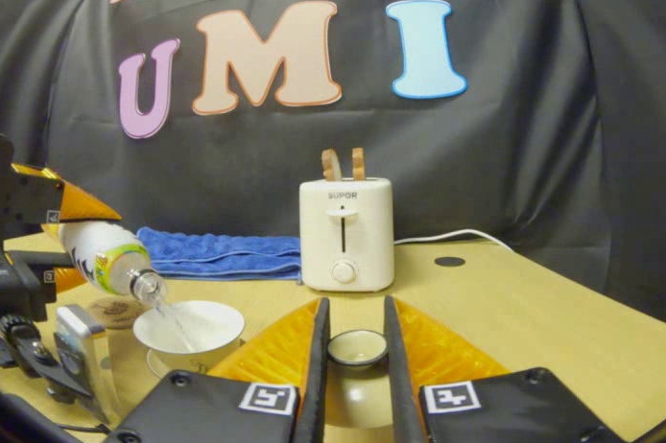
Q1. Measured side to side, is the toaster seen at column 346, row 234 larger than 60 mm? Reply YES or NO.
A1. YES

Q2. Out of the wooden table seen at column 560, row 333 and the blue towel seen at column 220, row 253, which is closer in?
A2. the wooden table

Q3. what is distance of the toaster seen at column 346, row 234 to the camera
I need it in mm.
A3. 419 mm

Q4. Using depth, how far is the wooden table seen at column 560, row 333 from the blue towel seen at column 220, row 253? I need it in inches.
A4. 21.9 in

